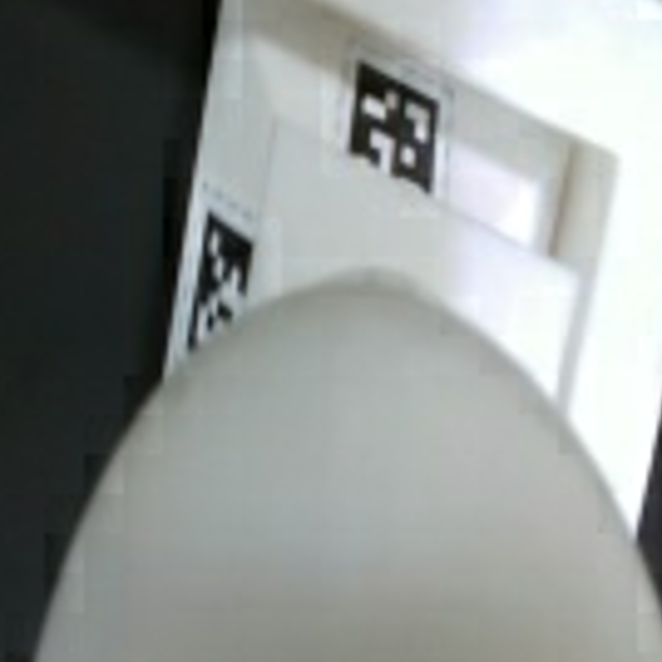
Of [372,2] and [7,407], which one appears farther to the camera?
[7,407]

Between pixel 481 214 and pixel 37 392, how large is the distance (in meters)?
0.113

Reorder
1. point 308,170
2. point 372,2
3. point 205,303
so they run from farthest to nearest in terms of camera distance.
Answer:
1. point 205,303
2. point 372,2
3. point 308,170

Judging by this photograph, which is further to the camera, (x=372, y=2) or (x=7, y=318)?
(x=7, y=318)

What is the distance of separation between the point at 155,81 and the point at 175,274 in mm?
27

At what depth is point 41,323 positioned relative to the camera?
0.637ft

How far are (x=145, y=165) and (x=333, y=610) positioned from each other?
0.139 m

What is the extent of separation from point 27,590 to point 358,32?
11.7 cm

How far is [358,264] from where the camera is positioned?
0.135 metres

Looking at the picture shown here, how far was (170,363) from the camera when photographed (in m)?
0.190

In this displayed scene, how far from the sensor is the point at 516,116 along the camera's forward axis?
187 millimetres

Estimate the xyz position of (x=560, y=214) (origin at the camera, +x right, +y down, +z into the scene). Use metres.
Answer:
(0.055, -0.016, 0.190)

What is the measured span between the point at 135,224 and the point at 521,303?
0.099 m

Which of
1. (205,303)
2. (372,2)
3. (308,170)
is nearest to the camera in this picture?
(308,170)

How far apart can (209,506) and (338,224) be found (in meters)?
0.071

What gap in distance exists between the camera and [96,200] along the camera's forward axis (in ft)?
0.631

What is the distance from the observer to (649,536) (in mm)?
214

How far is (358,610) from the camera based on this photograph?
6.6 centimetres

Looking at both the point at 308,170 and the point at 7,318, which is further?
the point at 7,318

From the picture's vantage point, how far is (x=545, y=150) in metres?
0.188

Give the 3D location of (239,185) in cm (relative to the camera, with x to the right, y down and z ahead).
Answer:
(-2.1, -1.9, 17.9)

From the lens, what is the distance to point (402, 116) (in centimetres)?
18.1

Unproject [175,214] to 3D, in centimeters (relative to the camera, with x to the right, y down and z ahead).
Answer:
(-3.9, -1.6, 19.4)
